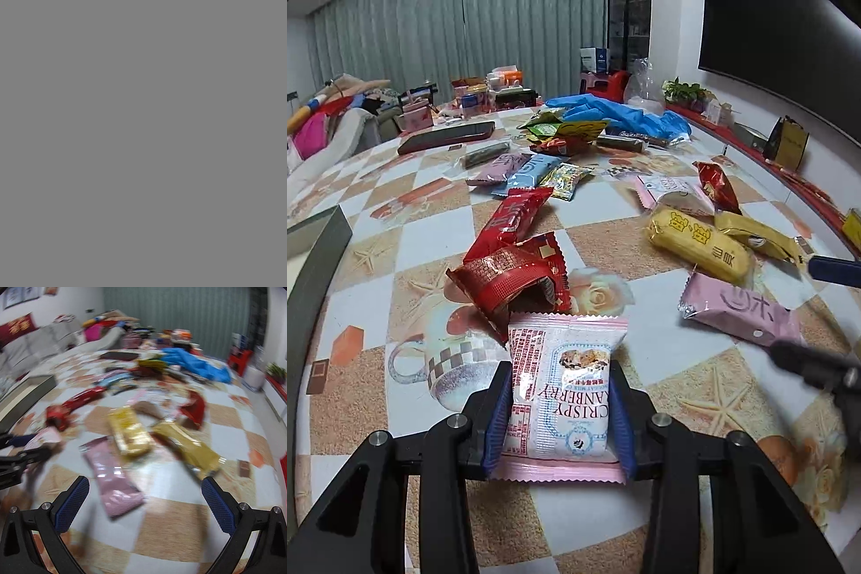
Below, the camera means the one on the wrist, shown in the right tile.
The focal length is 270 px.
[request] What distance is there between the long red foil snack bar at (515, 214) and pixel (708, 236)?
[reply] Roughly 0.133 m
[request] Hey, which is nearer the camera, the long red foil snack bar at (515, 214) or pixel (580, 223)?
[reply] The long red foil snack bar at (515, 214)
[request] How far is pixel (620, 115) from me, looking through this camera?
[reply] Roughly 0.327 m
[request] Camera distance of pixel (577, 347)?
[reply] Roughly 0.114 m
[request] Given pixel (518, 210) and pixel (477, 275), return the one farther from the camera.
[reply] Pixel (518, 210)
